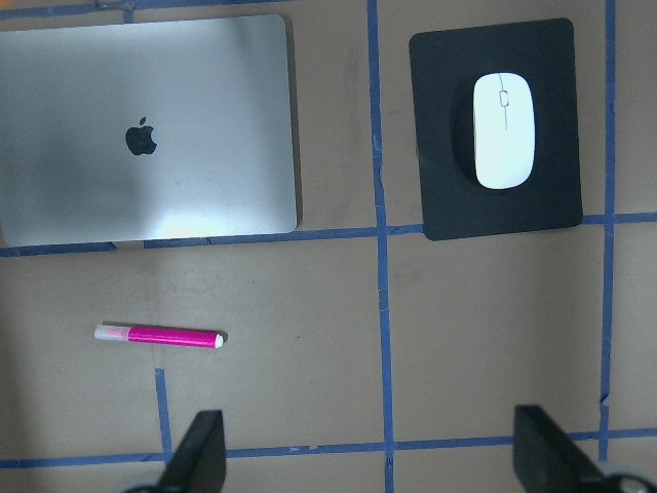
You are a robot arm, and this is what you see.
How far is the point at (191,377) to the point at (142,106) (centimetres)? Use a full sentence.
Measured in 3D, the distance from the point at (191,377) to the point at (142,106) is 29.1 centimeters.
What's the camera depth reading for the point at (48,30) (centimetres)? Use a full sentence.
The point at (48,30) has a depth from the camera of 47.0 centimeters.
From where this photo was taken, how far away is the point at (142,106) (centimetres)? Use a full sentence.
From the lens, the point at (142,106) is about 47.8 centimeters away.
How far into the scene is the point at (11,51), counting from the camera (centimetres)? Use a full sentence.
Relative to the camera, the point at (11,51) sits at a depth of 47.2 centimeters.
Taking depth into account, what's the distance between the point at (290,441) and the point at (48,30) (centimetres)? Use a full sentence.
Taking depth into account, the point at (290,441) and the point at (48,30) are 49.6 centimeters apart.
